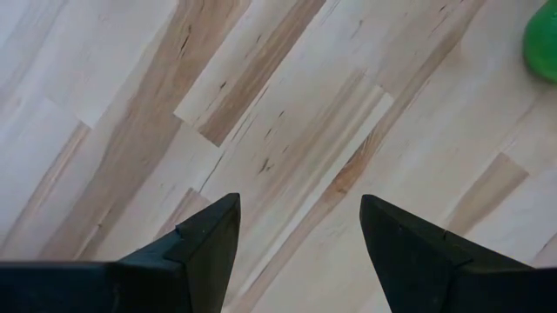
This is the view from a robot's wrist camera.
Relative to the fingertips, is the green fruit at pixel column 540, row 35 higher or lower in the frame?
Higher.
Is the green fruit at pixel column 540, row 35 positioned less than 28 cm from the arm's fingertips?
Yep.
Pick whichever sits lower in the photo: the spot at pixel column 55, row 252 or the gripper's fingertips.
The spot at pixel column 55, row 252.
